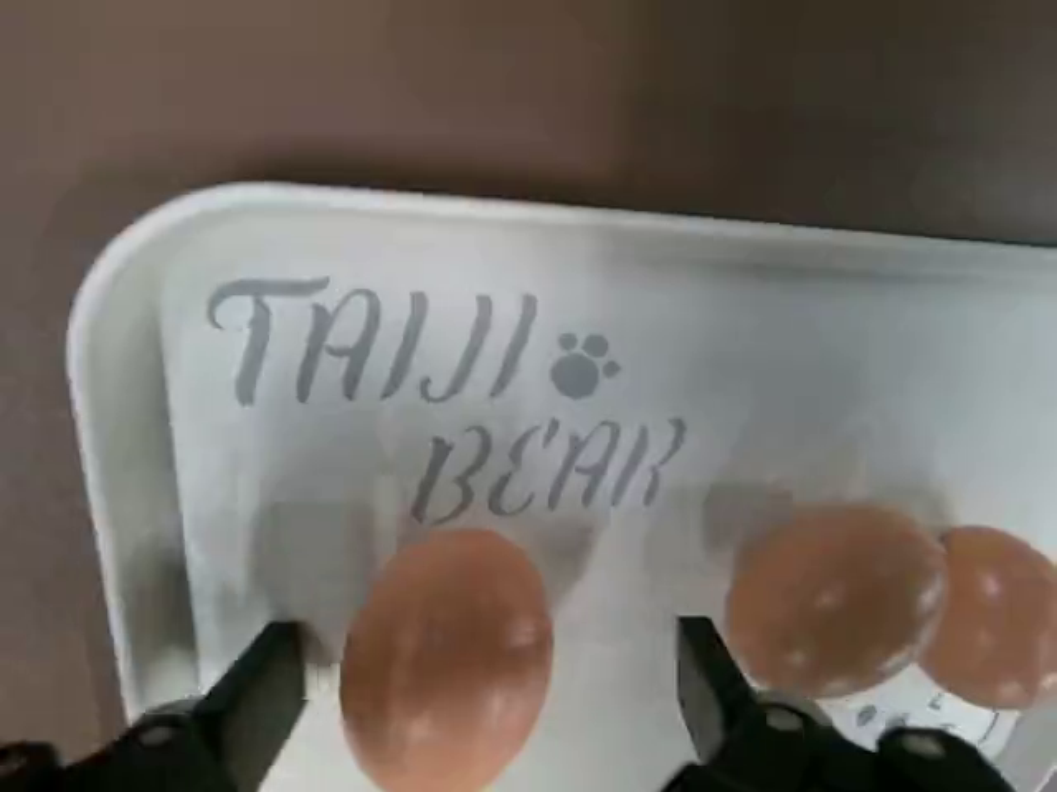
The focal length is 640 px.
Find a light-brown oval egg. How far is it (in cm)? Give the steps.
Pixel: (993, 650)
Edge pixels: (982, 705), (1014, 537)
Size in the image = √((1014 − 982)² + (705 − 537)²) = 171 px
Physical size ≈ 4.9 cm
Distance = focal length × physical size / size in the image = 640 × 4.9 / 171 = 18.3 cm
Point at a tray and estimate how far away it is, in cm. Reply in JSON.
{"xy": [321, 375], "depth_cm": 12.9}
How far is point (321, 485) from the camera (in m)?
0.138
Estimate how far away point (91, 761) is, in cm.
9.9
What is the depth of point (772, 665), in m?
0.156
